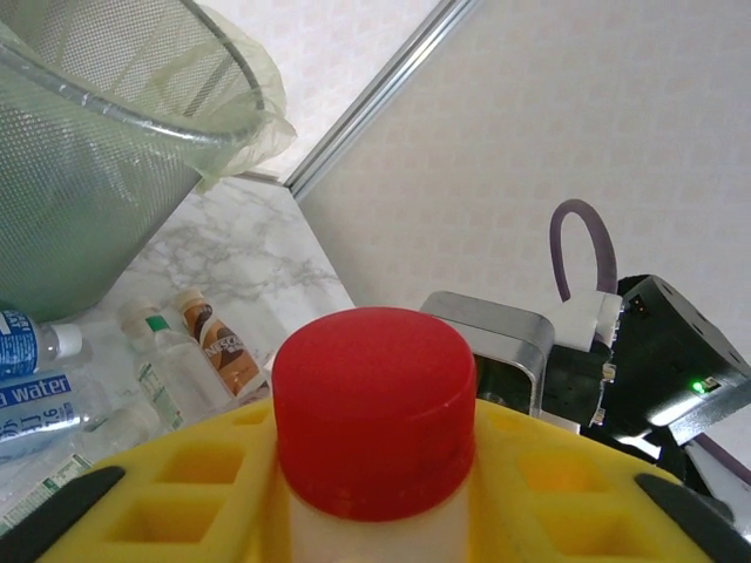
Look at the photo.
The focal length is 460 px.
After the wrist spins the camera 180 degrees about its viewing axis, where does the white-labelled bottle located at (x=178, y=380) appear, right or left?
right
If the white-labelled bottle located at (x=178, y=380) were nudged toward the picture's centre line, which way would it travel, right or left?
right
